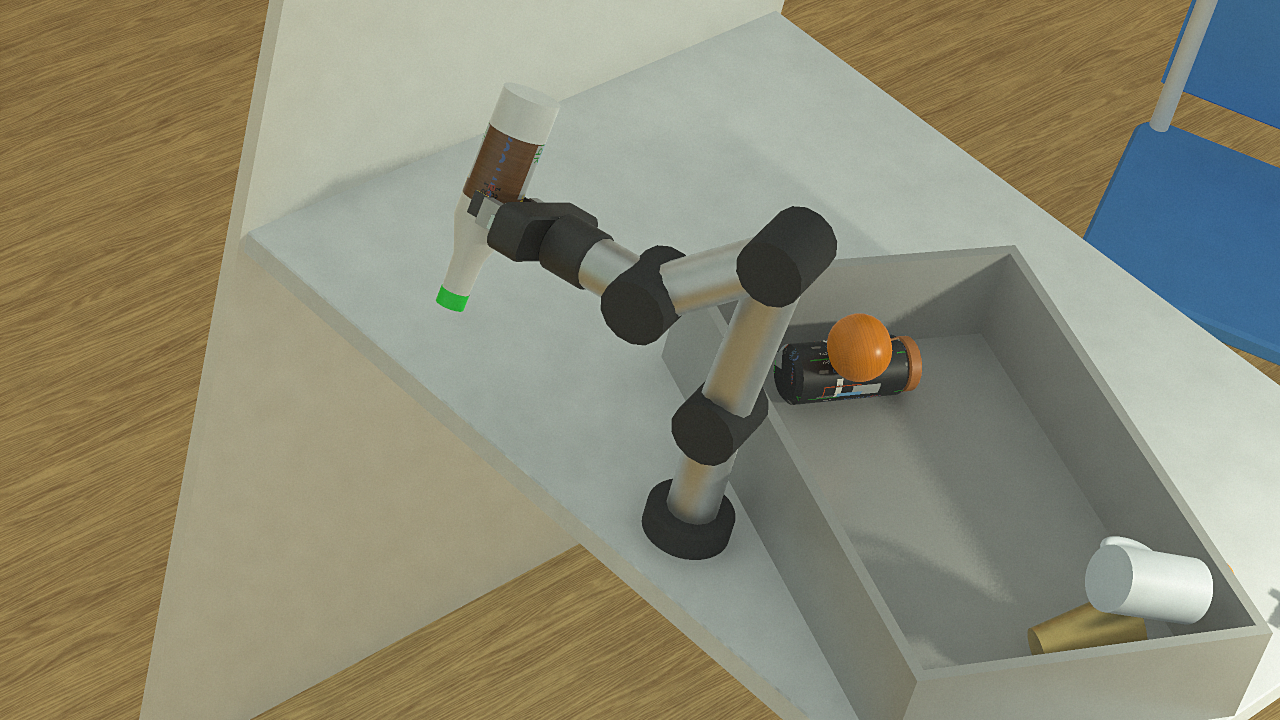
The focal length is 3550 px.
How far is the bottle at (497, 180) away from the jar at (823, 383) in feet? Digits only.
1.6
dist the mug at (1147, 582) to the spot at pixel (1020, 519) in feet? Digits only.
1.0
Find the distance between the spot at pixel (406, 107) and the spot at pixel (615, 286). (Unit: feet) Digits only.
2.0
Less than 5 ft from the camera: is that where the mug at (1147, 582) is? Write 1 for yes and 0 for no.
0
